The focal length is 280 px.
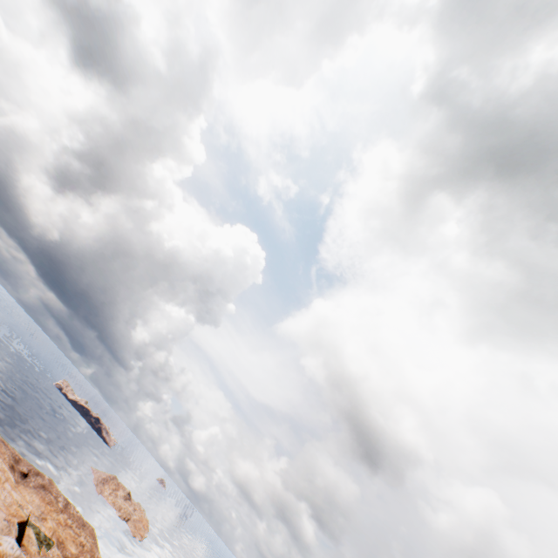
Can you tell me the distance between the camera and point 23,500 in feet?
92.0

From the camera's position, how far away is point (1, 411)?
223 feet

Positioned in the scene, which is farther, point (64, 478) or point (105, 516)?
point (105, 516)

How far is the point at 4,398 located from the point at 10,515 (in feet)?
239

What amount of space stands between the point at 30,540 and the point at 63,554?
376 inches

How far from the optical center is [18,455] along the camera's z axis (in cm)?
3688

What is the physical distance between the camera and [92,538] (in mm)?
42000

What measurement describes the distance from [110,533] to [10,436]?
35.7 m

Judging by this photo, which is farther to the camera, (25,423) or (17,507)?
(25,423)

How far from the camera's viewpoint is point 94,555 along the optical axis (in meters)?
39.9

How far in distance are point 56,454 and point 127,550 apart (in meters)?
32.2

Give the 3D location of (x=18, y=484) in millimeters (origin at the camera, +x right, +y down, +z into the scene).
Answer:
(-31599, 24930, 33875)

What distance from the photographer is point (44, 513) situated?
35156mm

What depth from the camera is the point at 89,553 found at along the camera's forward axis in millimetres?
39156

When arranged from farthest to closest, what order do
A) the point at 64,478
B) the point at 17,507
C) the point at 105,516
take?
the point at 105,516 > the point at 64,478 > the point at 17,507

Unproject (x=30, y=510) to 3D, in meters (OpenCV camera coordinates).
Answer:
(-24.80, 23.06, 27.80)

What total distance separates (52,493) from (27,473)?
202 inches

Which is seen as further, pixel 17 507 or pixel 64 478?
pixel 64 478

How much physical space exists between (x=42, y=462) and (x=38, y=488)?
43.1 meters

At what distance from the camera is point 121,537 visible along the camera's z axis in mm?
76312

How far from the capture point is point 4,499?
25469 millimetres

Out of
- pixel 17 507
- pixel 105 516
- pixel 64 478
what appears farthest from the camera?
pixel 105 516

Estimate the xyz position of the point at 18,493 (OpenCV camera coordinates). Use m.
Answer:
(-26.77, 22.02, 28.70)
